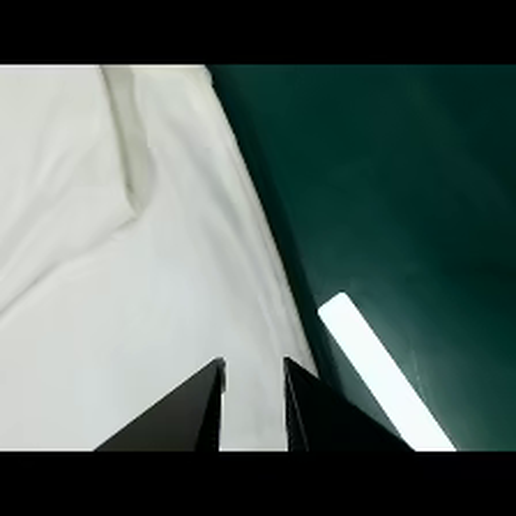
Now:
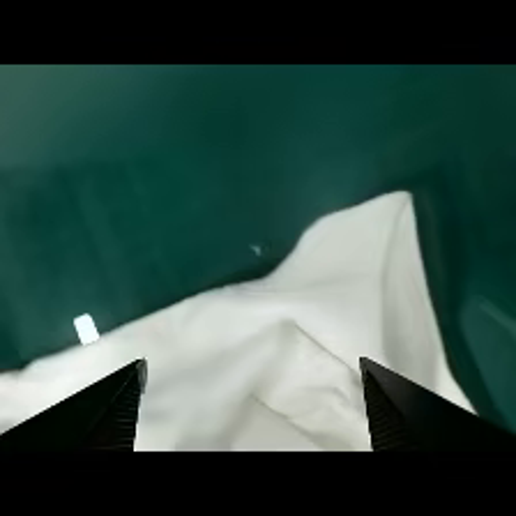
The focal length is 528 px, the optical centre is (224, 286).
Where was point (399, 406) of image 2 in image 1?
on the gripper
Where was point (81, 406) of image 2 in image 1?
on the gripper
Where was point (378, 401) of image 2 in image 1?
on the gripper
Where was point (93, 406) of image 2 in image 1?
on the gripper
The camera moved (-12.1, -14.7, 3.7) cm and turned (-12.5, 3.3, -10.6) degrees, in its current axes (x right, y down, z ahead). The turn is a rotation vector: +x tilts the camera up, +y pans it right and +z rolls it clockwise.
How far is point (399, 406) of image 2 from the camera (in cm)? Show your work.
Match in image 1: it moves with the camera, so can't triangulate
Depth by eye ≈ 13.4 cm
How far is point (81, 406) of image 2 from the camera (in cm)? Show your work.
Match in image 1: it moves with the camera, so can't triangulate
Depth by eye ≈ 13.2 cm
